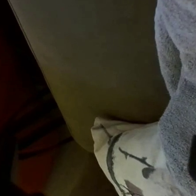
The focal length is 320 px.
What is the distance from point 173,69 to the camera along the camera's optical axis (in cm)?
36.0

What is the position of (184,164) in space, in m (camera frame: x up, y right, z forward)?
(-0.076, 0.097, 0.385)

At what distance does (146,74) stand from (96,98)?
0.459 ft

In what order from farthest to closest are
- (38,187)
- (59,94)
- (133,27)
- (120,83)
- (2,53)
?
(38,187) > (2,53) > (59,94) > (120,83) > (133,27)

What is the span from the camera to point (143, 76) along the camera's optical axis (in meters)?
0.481

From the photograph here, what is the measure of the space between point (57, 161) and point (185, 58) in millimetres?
964

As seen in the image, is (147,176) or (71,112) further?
(71,112)

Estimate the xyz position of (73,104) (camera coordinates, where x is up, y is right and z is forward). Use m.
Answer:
(-0.013, -0.051, 0.648)

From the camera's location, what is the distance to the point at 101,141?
0.584m

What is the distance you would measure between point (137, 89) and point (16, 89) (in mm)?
525

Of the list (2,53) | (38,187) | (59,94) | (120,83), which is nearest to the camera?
(120,83)

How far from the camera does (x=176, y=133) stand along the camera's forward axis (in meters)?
0.390

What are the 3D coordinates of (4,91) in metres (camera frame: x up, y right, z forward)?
(0.018, -0.269, 0.891)

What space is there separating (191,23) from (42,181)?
3.240ft

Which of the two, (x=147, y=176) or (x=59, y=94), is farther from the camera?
(x=59, y=94)

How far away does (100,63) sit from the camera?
49.8 cm

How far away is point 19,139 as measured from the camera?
3.115 feet

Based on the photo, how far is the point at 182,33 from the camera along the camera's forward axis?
30.0 centimetres

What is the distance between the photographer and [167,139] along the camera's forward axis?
40.3cm

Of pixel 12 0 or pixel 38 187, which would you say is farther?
pixel 38 187

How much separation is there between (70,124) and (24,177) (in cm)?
41.6

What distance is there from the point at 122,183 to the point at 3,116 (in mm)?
501

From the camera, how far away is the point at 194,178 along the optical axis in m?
0.165
